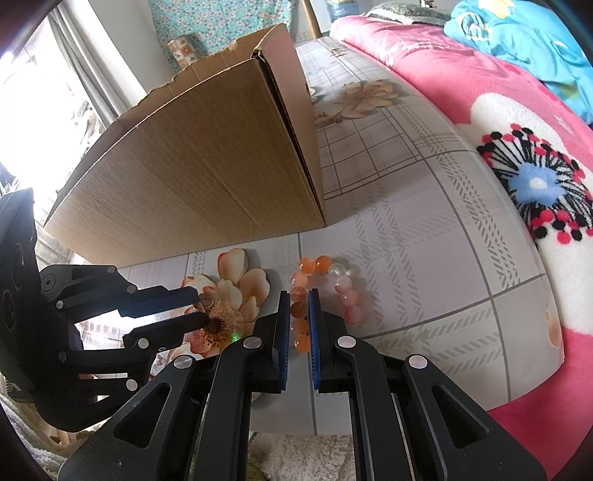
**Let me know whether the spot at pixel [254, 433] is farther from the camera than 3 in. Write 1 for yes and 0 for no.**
1

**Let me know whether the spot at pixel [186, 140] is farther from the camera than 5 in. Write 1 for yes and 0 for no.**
0

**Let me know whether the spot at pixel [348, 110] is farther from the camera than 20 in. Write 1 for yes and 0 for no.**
0

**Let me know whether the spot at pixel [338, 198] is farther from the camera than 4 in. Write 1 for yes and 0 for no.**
1

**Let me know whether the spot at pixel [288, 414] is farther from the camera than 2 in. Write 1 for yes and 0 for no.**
1

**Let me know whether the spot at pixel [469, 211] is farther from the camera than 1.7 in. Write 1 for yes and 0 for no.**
1

